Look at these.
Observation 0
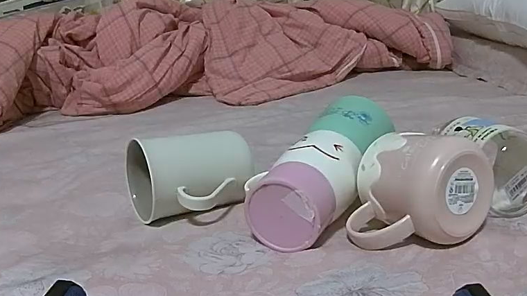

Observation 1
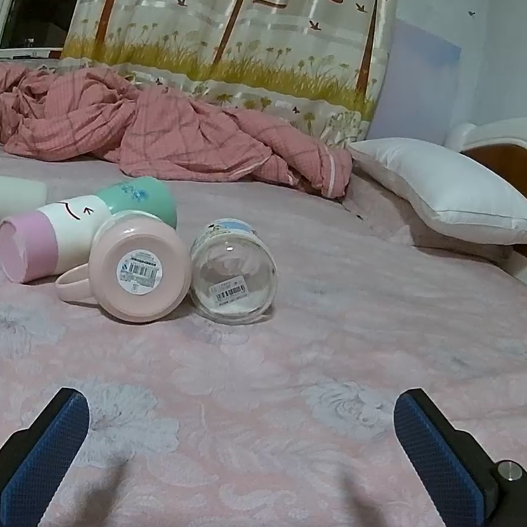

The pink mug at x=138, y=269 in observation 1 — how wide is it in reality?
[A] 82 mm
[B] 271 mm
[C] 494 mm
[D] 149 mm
A
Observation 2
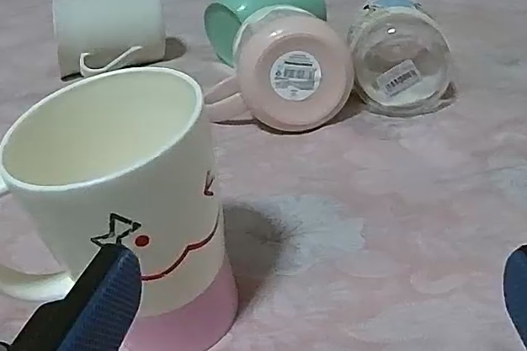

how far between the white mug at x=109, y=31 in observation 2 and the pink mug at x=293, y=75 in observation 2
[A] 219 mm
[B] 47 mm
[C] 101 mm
A
